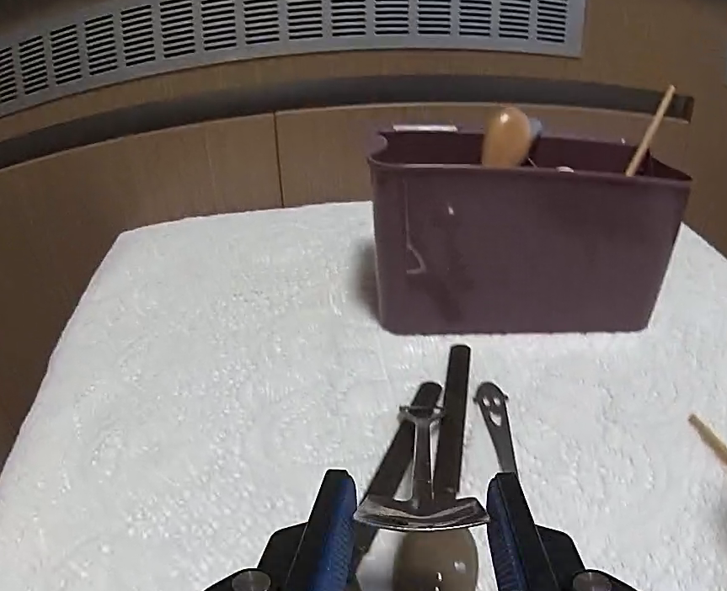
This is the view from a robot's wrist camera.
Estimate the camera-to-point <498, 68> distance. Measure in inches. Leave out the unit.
17.3
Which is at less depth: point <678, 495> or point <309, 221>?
point <678, 495>
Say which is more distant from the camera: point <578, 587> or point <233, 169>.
point <233, 169>
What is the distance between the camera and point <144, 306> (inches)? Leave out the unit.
13.6
